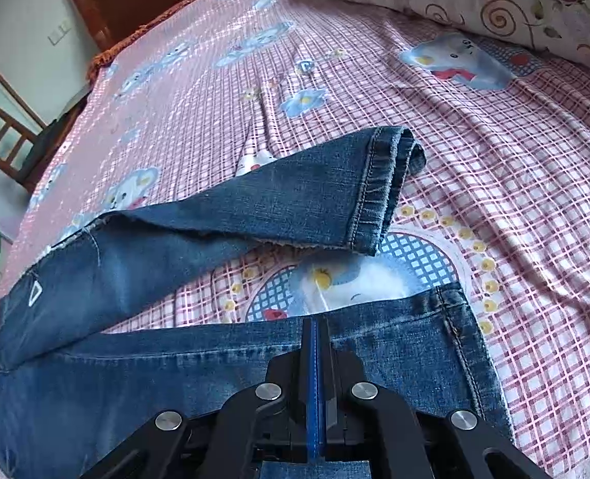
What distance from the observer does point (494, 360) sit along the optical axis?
6.06 inches

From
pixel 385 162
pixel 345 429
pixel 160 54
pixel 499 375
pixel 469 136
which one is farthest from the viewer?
pixel 160 54

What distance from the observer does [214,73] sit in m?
0.541

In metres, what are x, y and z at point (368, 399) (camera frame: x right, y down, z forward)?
(0.018, 0.040, 0.071)

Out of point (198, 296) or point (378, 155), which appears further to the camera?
point (198, 296)

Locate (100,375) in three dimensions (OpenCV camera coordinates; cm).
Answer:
(-19.9, 13.3, 25.7)

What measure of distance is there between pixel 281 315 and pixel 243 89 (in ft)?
1.222

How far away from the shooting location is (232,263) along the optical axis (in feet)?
0.886

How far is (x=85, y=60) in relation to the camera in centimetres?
142.1

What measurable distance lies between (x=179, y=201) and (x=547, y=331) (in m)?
0.342

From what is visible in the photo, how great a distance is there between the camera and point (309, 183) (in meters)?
0.234

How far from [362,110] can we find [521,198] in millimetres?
188

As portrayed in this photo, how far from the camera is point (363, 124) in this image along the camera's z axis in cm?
30.2

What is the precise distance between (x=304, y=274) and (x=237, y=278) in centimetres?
6.1

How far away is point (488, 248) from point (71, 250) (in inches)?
20.48

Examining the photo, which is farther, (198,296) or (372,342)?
(198,296)

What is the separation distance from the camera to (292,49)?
47.1cm

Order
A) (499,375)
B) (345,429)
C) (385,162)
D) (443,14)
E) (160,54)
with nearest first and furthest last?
(345,429)
(499,375)
(385,162)
(443,14)
(160,54)

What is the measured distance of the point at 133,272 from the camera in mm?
291

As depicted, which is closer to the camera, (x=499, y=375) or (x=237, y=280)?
(x=499, y=375)

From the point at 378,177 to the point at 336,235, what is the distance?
0.160ft

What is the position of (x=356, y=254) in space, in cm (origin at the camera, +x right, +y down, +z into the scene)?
(4.4, 1.1, 22.8)

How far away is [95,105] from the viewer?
0.882 metres
